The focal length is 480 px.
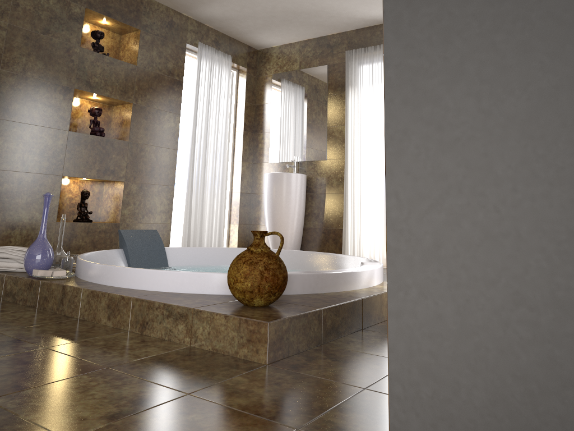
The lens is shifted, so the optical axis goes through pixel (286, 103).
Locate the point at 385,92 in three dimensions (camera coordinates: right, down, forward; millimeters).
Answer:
(159, -18, 785)

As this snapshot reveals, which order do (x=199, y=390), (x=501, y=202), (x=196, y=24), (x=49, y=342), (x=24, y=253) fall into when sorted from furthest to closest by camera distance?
(x=196, y=24)
(x=24, y=253)
(x=49, y=342)
(x=199, y=390)
(x=501, y=202)

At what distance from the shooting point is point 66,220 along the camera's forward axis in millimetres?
4111

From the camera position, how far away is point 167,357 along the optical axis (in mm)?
1550

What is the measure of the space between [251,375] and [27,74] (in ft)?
10.2

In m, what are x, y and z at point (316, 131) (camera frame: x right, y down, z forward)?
(0.33, 0.30, 5.36)

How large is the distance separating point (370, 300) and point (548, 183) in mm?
1677

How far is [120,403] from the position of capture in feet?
3.82

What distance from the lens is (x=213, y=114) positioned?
5.30 m

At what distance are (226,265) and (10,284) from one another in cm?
153

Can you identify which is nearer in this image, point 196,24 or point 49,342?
point 49,342

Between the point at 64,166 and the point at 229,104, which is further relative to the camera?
the point at 229,104

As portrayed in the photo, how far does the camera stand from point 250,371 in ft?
4.72

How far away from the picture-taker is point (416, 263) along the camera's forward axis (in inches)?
27.6

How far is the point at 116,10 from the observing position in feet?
14.5

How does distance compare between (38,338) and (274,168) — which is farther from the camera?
(274,168)

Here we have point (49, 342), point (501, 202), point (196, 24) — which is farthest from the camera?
point (196, 24)

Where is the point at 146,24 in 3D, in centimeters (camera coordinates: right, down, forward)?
(-136, -77, 467)

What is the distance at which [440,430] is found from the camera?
64 cm

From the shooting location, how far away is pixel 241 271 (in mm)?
1755

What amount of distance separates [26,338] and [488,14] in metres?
1.85

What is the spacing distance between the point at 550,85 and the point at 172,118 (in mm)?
4435

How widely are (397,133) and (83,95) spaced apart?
3.97 m
